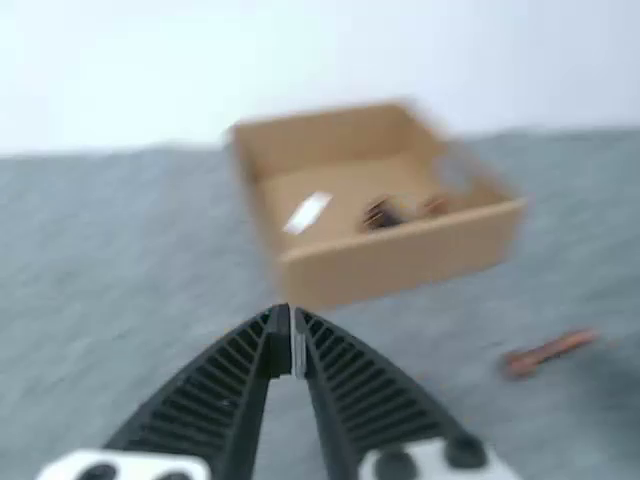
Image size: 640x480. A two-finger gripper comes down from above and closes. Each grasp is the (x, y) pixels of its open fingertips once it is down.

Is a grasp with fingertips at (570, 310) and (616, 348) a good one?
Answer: No

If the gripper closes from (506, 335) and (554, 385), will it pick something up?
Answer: Yes

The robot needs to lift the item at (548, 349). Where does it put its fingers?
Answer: [[535, 334], [571, 369]]

